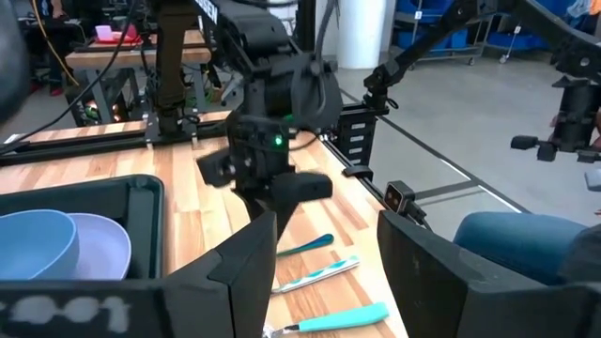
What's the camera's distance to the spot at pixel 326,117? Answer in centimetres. 31 centimeters.
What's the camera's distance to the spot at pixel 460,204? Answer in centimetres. 197 centimeters.
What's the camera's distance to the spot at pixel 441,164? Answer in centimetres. 240 centimeters.
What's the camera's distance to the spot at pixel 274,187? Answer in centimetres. 32 centimeters.
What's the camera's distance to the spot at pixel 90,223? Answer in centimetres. 46 centimeters.
